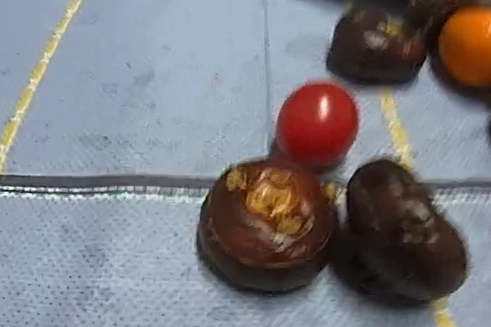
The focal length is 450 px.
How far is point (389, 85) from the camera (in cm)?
18.9
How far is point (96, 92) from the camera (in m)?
0.176
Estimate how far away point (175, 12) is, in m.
0.213
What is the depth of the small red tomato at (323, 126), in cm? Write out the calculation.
Real span ≈ 2.7 cm
Endpoints: (282, 105), (353, 142)
Apparent span = √((353 − 282)² + (142 − 105)²) = 80 px
Depth = focal length × real span / apparent span = 450 × 2.7 / 80 = 15.2 cm
